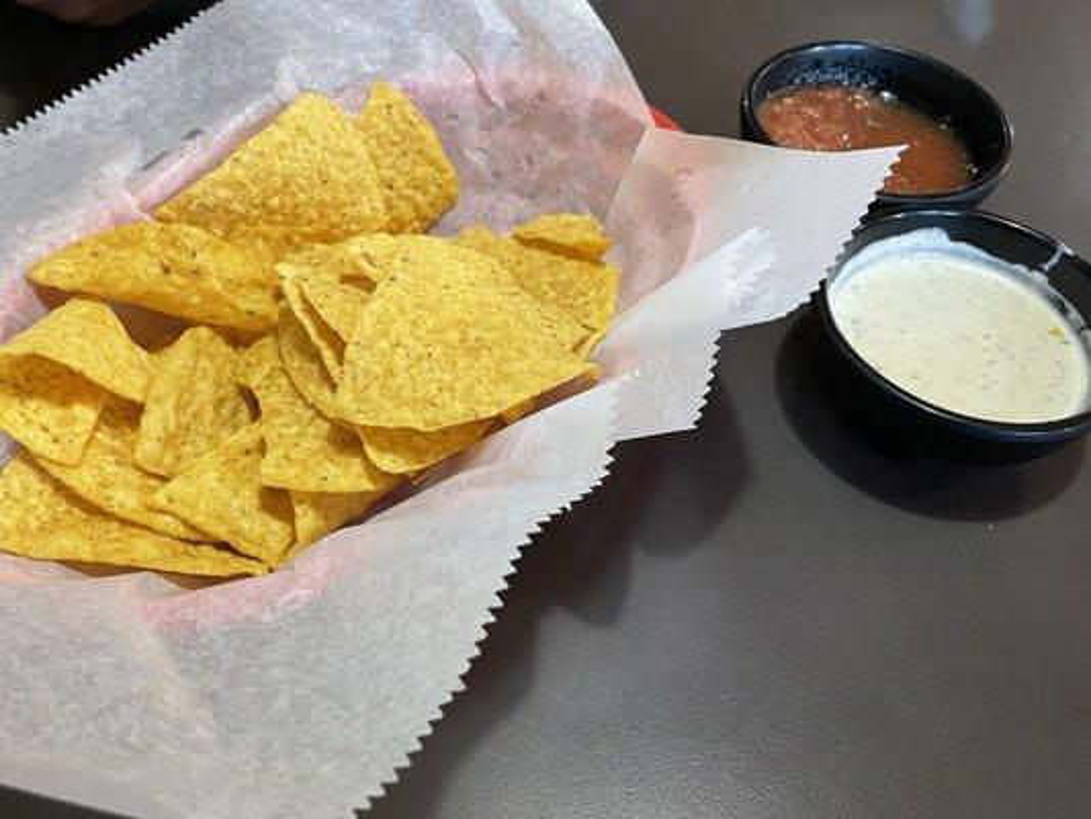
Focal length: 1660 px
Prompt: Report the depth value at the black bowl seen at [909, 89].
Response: 592 millimeters.

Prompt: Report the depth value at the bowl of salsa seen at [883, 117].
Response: 588 millimeters.

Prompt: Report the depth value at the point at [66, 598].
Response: 426 millimeters.

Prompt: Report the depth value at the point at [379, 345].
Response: 469 millimeters.

